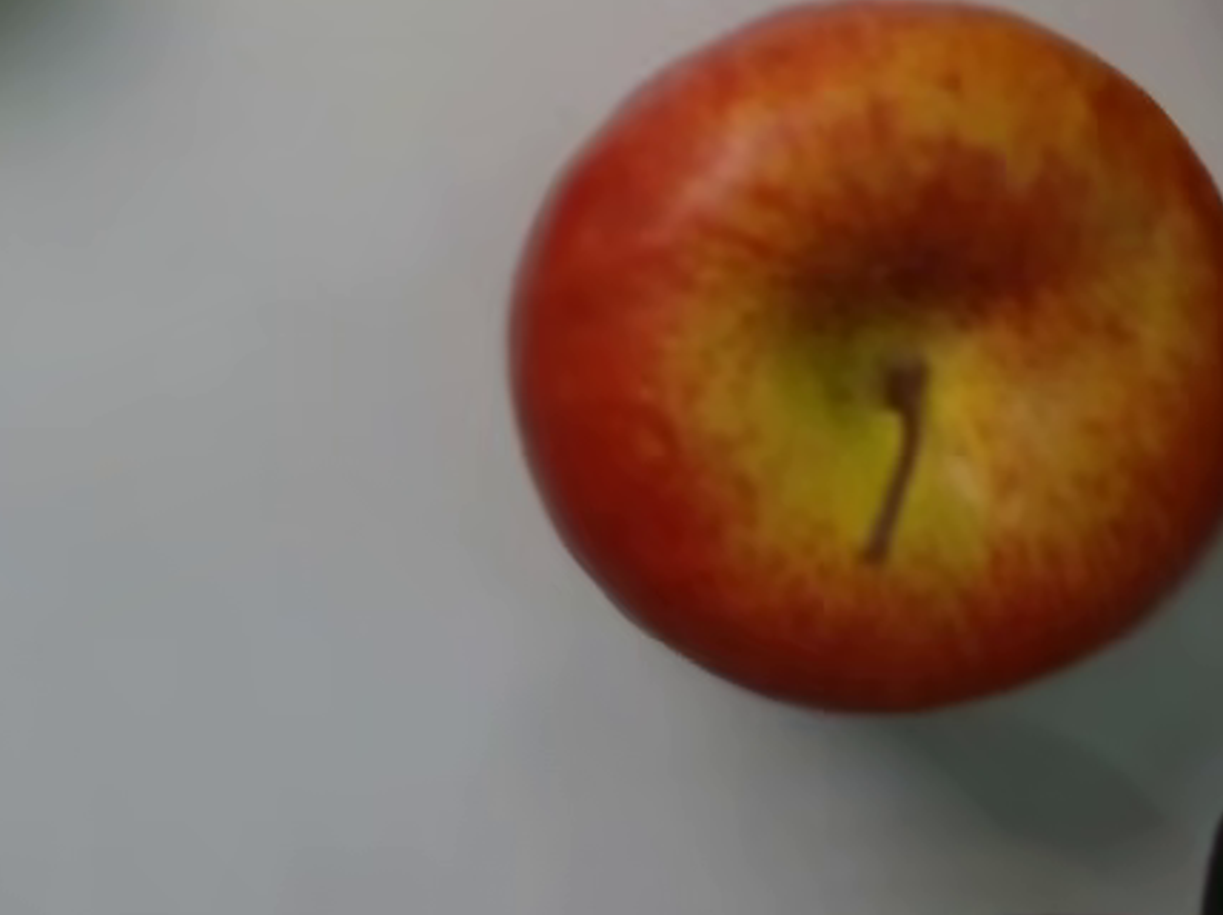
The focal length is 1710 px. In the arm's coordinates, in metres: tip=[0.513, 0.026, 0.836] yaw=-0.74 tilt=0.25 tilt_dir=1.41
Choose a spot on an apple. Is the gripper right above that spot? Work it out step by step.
Apple: pixel (888, 357)
Where the gripper would land: (581, 599)
Offset right in the picture ≈ 0.030 m
Offset up in the picture ≈ 0.027 m
Picture right, in the arm's axes = (cos(yaw), sin(yaw)) = (cos(-0.74), sin(-0.74)) = (0.738, -0.674)
Picture up, in the arm's axes = (-sin(yaw), cos(yaw)) = (0.674, 0.738)
Move = offset right · picture right + offset up · picture up = 0.030 · (0.738, -0.674) + 0.027 · (0.674, 0.738) = (0.040, 0.000) m
New position = tip + move = (0.513, 0.026) + (0.040, 0.000) = (0.553, 0.026) m
Distance to move = √(0.040² + 0.000²) = 0.040 m
Lined up (within 0.02 m)? 0.040 ≥ 0.02, so no
